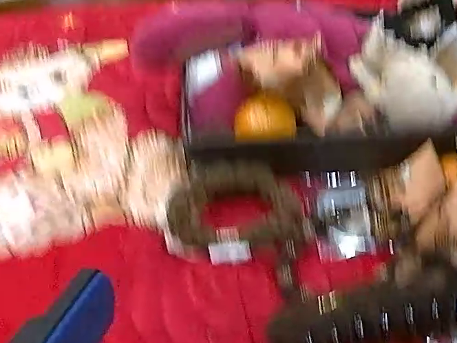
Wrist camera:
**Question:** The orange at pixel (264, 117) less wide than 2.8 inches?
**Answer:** Yes

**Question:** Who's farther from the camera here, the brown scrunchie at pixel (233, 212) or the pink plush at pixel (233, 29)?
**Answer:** The farther one is the pink plush.

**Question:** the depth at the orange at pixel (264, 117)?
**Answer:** Looks like 26.6 centimetres.

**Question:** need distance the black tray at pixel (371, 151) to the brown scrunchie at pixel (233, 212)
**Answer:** I get 9.4 centimetres.

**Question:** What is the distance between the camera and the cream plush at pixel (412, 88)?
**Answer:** It's about 26.2 centimetres away.

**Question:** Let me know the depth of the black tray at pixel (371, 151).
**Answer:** I'd estimate 26.6 centimetres.

